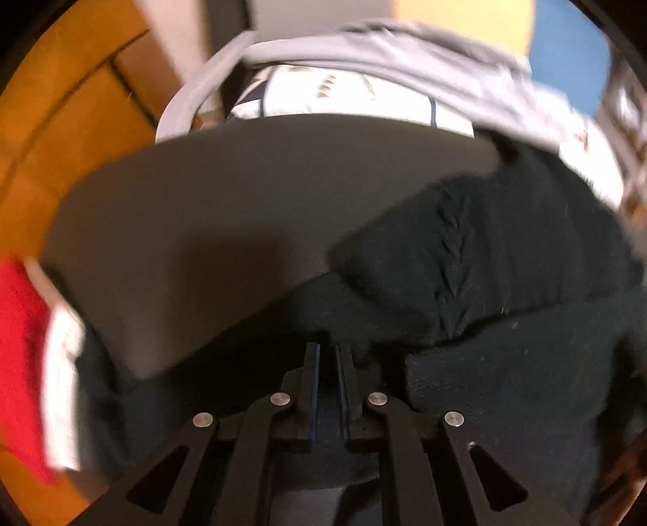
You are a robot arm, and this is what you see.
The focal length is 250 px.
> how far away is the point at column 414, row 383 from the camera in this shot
120 mm
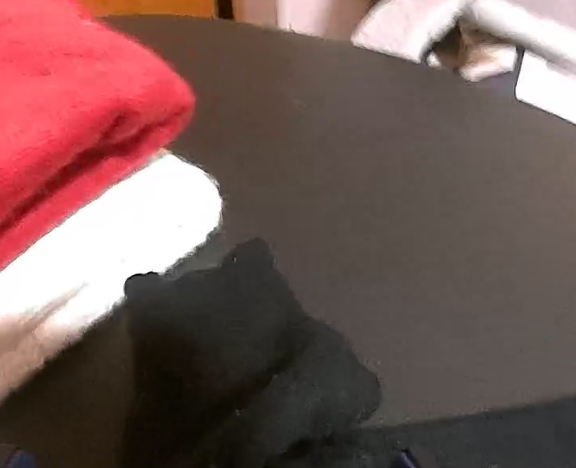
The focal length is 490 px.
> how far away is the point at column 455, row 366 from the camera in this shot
174 mm
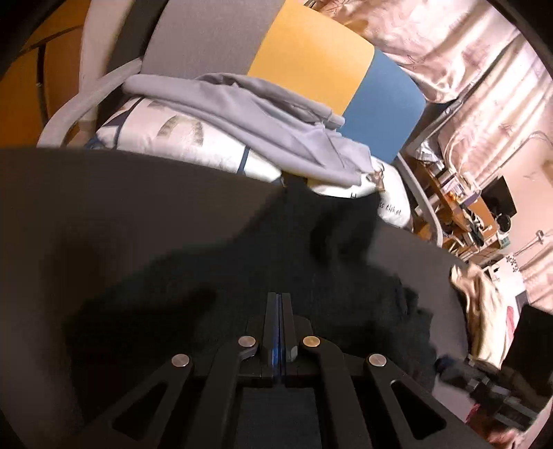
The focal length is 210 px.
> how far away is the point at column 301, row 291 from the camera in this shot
227 mm
